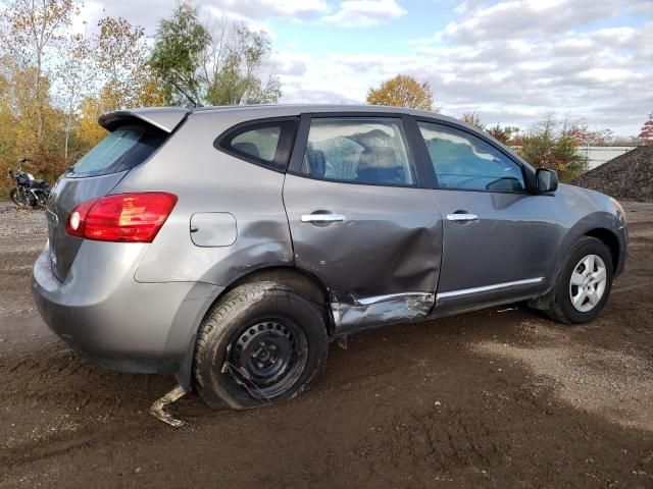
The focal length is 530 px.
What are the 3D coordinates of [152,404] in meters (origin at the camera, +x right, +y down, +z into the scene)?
(-1.01, 0.93, 3.05)

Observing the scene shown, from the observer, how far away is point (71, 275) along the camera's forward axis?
106 inches

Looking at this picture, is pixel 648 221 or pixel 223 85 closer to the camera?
pixel 648 221

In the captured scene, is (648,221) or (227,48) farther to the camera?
(227,48)

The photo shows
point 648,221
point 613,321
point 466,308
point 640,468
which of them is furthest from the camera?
point 648,221

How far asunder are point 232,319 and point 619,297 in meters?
4.33

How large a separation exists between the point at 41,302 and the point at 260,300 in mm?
1225

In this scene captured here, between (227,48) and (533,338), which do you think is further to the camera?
(227,48)

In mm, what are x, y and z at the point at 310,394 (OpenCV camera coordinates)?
(-96, 918, 3203)

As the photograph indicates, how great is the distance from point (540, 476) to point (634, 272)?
504cm

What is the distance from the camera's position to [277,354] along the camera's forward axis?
3004 millimetres

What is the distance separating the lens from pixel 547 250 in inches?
160

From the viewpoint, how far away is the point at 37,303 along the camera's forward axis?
9.80ft

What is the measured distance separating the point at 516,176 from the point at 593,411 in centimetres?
178

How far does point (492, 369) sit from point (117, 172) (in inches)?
106

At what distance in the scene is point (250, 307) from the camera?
9.18 ft

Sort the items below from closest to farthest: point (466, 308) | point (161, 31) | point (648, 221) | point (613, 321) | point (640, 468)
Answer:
point (640, 468)
point (466, 308)
point (613, 321)
point (648, 221)
point (161, 31)

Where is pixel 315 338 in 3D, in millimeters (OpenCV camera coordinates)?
(-62, 550, 3059)

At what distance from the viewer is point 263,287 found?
2865 mm

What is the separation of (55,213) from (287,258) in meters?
1.36

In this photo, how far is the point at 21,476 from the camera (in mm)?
2389

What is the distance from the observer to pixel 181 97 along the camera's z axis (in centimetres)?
2981

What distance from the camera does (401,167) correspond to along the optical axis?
11.3 feet
